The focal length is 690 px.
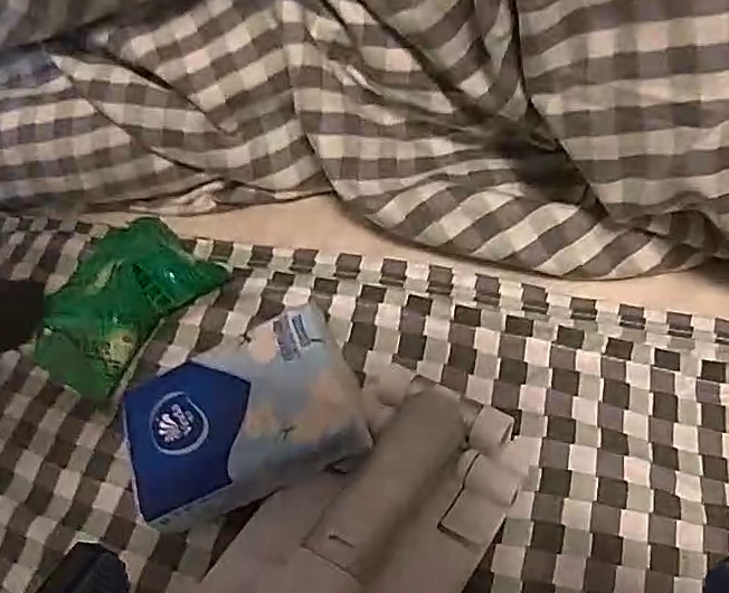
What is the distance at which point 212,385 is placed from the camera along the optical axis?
210mm

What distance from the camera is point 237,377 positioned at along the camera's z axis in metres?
0.208

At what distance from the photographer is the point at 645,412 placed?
22.3cm

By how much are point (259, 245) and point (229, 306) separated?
1.37 inches

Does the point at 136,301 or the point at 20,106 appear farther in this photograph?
the point at 20,106

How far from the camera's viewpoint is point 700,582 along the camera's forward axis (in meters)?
0.177

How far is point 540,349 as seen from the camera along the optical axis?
24.2 cm

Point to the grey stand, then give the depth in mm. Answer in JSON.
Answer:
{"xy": [363, 575], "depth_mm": 176}

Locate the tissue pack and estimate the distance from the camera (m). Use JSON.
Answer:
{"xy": [240, 419], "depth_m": 0.198}

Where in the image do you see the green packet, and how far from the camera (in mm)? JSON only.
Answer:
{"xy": [123, 301], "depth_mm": 254}

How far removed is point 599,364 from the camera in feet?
0.775

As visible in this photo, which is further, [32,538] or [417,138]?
[417,138]

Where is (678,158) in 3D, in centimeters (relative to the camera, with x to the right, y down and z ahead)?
(10.2, -4.7, 20.8)

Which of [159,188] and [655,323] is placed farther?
[159,188]

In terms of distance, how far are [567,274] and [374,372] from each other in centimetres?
8.7

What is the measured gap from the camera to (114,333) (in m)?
0.244

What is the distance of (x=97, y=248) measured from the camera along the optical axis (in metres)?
0.292

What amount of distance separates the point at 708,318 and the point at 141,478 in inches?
8.17

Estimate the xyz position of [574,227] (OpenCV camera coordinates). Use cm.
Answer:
(8.1, -2.7, 25.9)

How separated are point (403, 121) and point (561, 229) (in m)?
0.078
